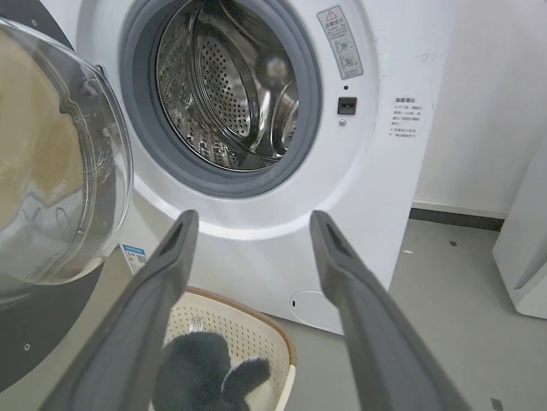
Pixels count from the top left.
| the point at (394, 136) depth | 35.1 cm |
| distance camera to the point at (475, 192) | 84.9 cm |
| proximity winner the point at (161, 272) vs the point at (337, 164) | The point at (161, 272) |
| camera distance the point at (542, 68) minus the point at (301, 266) | 14.5 cm |
